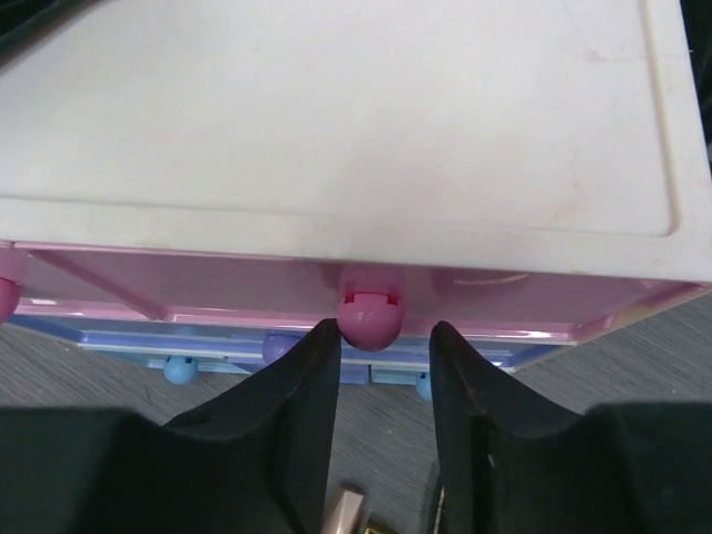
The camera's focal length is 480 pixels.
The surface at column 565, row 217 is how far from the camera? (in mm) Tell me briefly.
I'd say 103 millimetres.
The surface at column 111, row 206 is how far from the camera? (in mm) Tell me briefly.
I'd say 105 millimetres.
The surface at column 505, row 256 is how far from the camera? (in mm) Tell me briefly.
I'd say 99 millimetres.
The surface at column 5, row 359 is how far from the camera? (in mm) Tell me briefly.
I'd say 337 millimetres.
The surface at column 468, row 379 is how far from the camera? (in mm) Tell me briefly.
I'd say 93 millimetres.
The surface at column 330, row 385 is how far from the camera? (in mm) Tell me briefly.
I'd say 122 millimetres.
